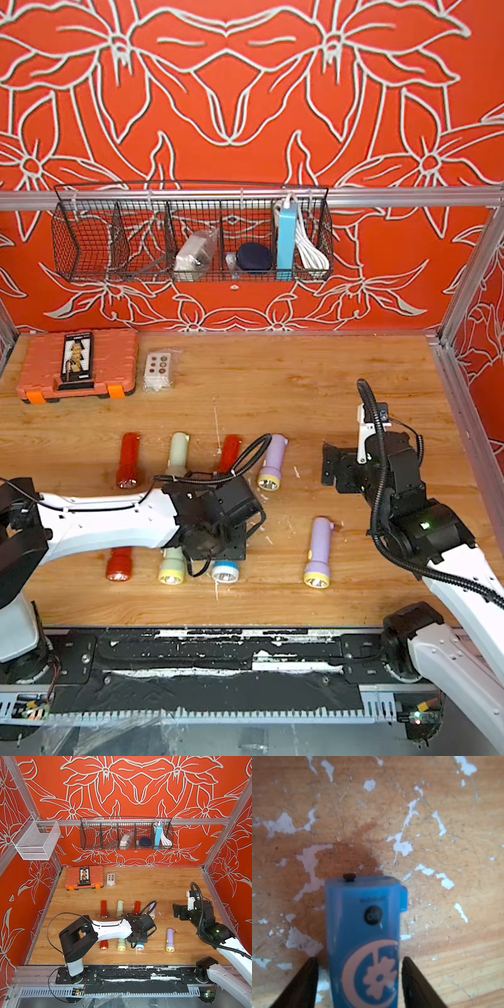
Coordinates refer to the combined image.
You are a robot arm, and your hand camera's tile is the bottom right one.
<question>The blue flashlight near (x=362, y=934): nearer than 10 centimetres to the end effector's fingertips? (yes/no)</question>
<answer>yes</answer>
